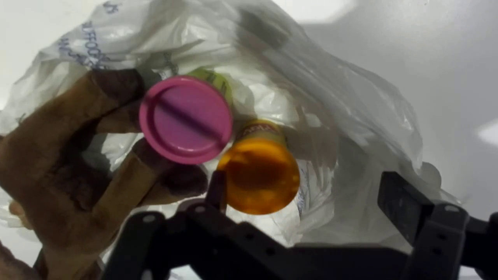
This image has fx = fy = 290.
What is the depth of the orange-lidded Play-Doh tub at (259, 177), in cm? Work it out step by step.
True span ≈ 5.1 cm
Opposite edges: (248, 134), (270, 213)
Span in the image = √((270 - 248)² + (213 - 134)²) = 82 px
Depth = focal length × true span / span in the image = 290 × 5.1 / 82 = 18.0 cm
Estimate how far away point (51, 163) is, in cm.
17.8
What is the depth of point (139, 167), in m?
0.201
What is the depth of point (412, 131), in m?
0.186
